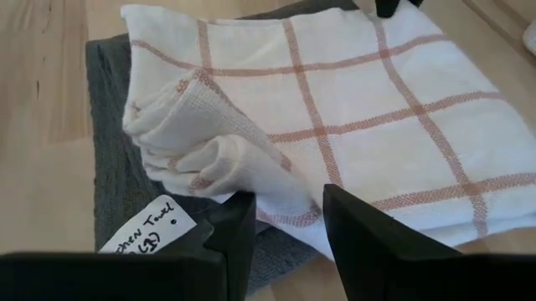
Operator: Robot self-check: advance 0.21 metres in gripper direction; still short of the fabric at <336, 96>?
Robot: no
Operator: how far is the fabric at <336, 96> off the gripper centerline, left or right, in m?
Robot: right: 0.036 metres
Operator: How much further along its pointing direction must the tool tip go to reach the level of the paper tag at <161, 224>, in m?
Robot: roughly 0.013 metres
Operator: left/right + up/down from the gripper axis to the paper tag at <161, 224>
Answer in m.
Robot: left: 0.062 metres, down: 0.022 metres
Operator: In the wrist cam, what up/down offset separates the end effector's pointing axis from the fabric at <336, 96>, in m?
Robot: up: 0.025 metres
